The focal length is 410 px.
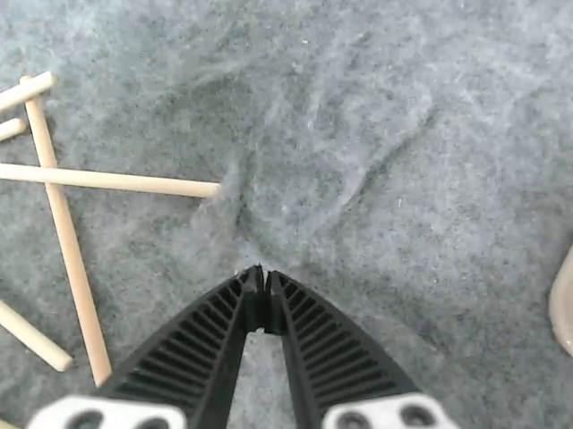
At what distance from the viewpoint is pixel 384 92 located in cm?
15.1

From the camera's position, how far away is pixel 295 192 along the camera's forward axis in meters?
0.146

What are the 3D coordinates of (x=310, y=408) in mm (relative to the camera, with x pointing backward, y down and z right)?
(-77, 37, 5)

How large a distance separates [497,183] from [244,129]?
9.1 cm

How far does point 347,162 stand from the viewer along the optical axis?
14.7 centimetres

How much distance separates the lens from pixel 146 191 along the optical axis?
0.153 m

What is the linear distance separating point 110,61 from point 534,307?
18.0 cm

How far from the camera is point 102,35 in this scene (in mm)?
171

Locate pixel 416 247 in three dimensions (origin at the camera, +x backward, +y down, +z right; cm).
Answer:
(-13.8, 1.3, 4.6)

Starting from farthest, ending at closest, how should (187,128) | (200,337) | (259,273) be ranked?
(187,128) > (259,273) > (200,337)

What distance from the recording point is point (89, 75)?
167 mm

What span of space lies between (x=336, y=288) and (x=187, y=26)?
120mm

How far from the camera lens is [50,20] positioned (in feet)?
0.577

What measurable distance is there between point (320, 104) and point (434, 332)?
0.089m

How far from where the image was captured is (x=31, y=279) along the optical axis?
149 mm

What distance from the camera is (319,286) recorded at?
0.139 m

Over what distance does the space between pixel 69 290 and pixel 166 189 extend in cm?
4.9

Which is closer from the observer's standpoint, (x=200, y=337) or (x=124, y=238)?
(x=200, y=337)

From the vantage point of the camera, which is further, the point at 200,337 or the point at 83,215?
the point at 83,215

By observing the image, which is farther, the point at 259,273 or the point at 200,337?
the point at 259,273

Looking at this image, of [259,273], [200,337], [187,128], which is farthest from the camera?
[187,128]

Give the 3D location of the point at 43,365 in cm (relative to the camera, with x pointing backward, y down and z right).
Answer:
(-14.1, 5.4, -8.3)

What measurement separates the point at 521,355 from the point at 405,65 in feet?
0.349
